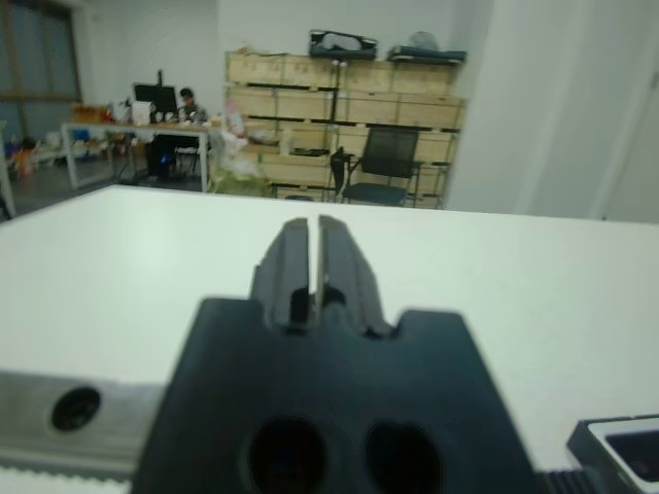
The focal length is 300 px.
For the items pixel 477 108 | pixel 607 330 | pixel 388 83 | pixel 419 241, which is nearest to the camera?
pixel 607 330

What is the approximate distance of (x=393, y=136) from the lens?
97.97 inches

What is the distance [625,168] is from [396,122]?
187.3 cm

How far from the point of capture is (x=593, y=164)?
7.971 feet

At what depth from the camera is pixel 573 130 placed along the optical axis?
235.4 cm

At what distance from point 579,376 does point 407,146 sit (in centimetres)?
250.6

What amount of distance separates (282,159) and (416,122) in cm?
124.6

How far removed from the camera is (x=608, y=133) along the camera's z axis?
2324 mm

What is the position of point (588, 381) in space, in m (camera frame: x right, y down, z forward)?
(0.214, 0.103, 0.230)

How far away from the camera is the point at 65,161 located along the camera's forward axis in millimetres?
4021

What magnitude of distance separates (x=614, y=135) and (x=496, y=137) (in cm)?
89.0

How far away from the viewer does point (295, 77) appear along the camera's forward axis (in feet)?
9.230

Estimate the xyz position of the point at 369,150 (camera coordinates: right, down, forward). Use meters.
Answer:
(0.492, -0.828, 2.580)

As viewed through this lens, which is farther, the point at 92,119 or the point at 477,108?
the point at 92,119

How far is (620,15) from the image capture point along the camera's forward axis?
2003 millimetres

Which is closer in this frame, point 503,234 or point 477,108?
point 503,234

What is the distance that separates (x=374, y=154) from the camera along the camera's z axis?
257.6 cm
